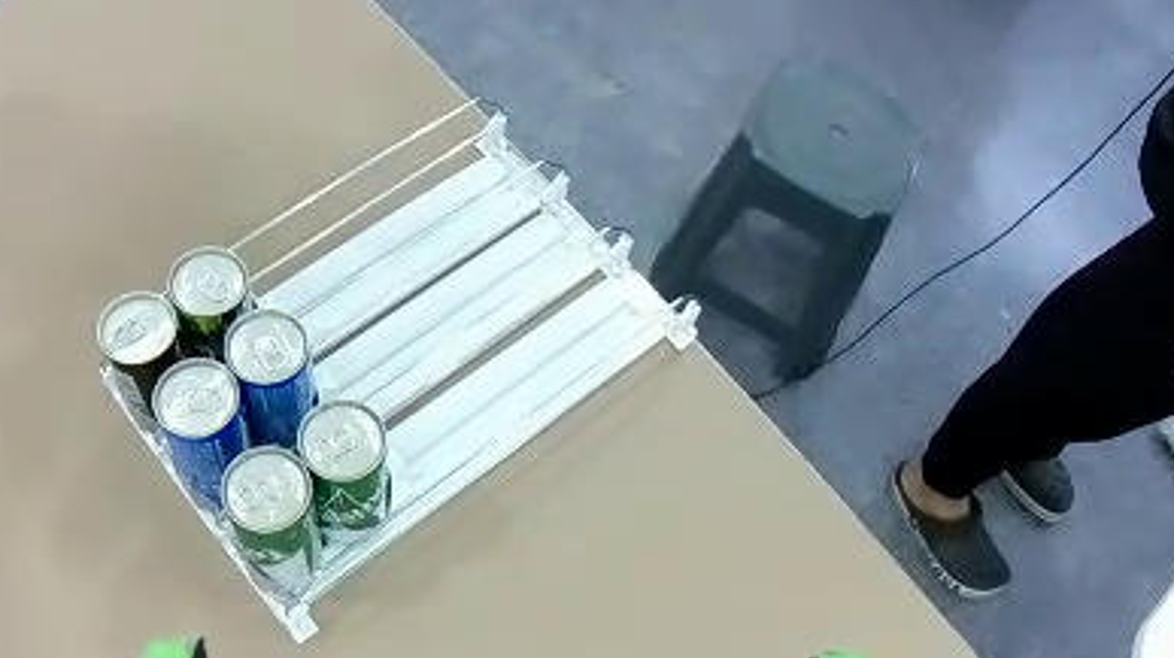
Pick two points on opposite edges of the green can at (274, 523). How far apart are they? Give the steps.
Real size ≈ 4.5 cm
Edges: (234, 531), (312, 517)
Size in pixels = √((312 - 234)² + (531 - 517)²) = 79 px
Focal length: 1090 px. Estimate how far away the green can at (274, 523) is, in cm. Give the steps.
Depth = focal length × real size / size in pixels = 1090 × 4.5 / 79 = 62.1 cm
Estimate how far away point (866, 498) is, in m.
1.772
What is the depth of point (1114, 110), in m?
2.260
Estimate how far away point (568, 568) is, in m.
0.747
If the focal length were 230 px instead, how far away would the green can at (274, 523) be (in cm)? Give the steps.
Depth = focal length × real size / size in pixels = 230 × 4.5 / 79 = 13.1 cm
